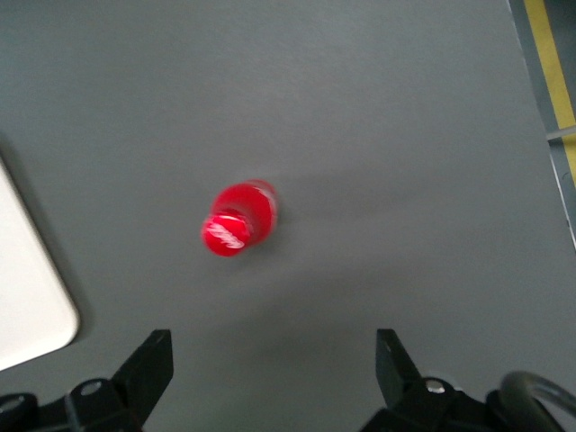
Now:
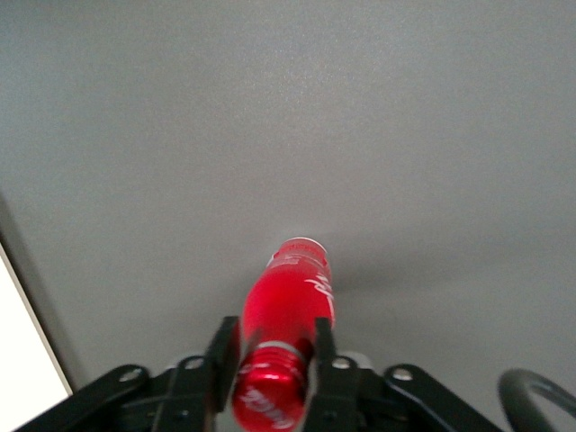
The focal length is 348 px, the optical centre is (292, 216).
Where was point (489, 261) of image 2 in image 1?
[403, 196]
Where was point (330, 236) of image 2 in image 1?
[279, 177]
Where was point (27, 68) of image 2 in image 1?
[32, 42]
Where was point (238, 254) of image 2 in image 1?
[206, 193]
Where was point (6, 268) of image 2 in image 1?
[17, 207]
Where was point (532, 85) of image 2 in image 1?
[431, 59]
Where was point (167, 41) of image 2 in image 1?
[148, 22]
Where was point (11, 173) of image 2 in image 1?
[19, 128]
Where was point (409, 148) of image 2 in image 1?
[340, 108]
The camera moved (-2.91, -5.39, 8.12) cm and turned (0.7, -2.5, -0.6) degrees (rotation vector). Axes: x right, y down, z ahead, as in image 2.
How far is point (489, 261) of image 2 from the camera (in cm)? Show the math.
Match in image 1: (403, 196)
Lens distortion: small
Without the rotation = (403, 196) rotated by (-0.7, 2.5, 0.6) degrees = (420, 201)
Shift in x = 420 - 489 = -69 px
Pixels from centre = 420 - 292 = 128 px
Depth = (focal length × move right - pixels from centre × move ahead) / shift = (348 × (-2.91) - 128 × 8.12) / (-69) = (-1012.68 - 1039.36) / (-69) = -2052.04 / (-69) = 29.7 cm
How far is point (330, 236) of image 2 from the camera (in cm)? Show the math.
Match in image 1: (279, 177)
Lens distortion: small
Without the rotation = (279, 177) rotated by (-0.7, 2.5, 0.6) degrees = (295, 181)
Shift in y = 181 - 236 = -55 px
Pixels from centre = 181 - 216 = -35 px
Depth = (focal length × move down - pixels from centre × move ahead) / shift = (348 × (-5.39) - (-35) × 8.12) / (-55) = (-1875.72 - (-284.2)) / (-55) = -1591.52 / (-55) = 28.9 cm
